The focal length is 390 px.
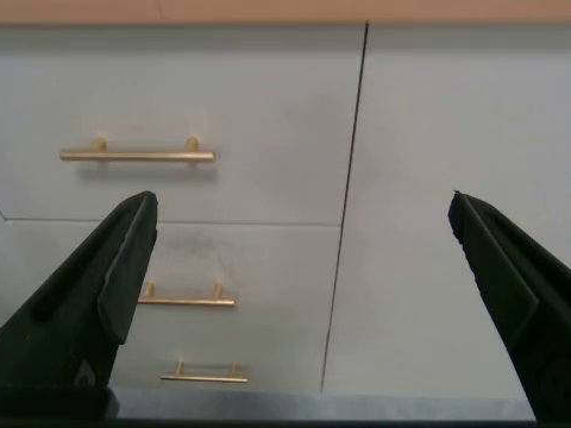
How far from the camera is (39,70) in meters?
0.311

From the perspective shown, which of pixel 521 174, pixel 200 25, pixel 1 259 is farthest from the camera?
pixel 1 259

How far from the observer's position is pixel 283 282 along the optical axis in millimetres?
495

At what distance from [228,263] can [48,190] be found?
0.699 feet

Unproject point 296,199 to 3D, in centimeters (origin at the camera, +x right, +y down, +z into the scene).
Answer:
(1.1, -1.5, 40.0)

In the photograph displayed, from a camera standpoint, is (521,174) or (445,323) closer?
(521,174)

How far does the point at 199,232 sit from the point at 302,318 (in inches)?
8.21

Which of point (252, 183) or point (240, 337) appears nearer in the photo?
point (252, 183)

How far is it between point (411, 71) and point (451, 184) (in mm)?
129

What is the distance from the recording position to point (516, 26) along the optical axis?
27.4 centimetres

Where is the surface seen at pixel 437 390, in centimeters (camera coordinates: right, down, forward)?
(27.8, 32.5, 71.0)

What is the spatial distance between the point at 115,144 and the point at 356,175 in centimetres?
23.0

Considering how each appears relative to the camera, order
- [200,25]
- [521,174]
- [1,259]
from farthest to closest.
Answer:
[1,259] → [521,174] → [200,25]

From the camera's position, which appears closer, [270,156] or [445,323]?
[270,156]

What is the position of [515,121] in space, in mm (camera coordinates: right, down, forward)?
(194, -78, 328)

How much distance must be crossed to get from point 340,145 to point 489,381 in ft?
1.871

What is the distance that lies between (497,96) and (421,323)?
34.9 cm

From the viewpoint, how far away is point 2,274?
50.4cm

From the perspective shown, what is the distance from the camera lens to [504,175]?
367 mm

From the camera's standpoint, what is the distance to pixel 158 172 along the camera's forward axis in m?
0.382

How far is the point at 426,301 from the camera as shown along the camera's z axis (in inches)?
20.25

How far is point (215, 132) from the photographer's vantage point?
1.141 feet

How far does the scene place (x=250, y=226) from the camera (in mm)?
429
